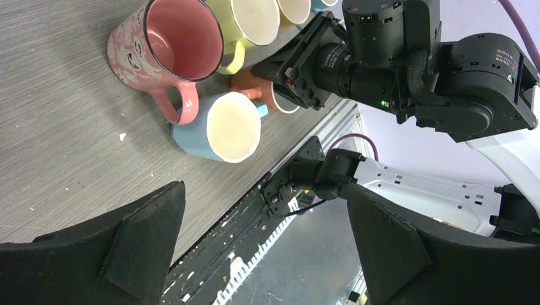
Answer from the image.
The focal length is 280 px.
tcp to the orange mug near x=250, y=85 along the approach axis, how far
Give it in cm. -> 24.1 cm
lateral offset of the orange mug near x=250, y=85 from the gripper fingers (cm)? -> Left by 2.5 cm
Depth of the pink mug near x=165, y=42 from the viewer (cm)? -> 35.5 cm
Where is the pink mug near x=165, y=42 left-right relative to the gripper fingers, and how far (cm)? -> Left by 13.3 cm
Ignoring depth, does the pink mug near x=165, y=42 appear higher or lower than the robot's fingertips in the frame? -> Higher
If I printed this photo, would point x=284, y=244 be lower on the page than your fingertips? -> Yes
